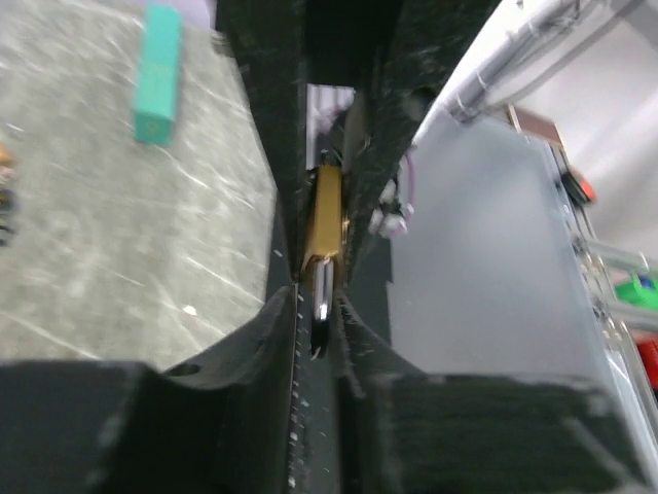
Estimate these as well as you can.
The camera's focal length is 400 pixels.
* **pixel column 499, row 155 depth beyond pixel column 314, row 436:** 35.2 cm.
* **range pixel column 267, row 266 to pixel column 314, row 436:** 18.5 cm.
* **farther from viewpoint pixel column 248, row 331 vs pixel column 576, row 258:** Pixel column 576, row 258.
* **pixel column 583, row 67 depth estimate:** 78.8 cm.
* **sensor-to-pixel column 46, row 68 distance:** 45.6 cm.
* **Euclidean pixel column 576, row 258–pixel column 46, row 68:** 82.3 cm.
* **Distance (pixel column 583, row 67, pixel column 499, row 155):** 27.0 cm.
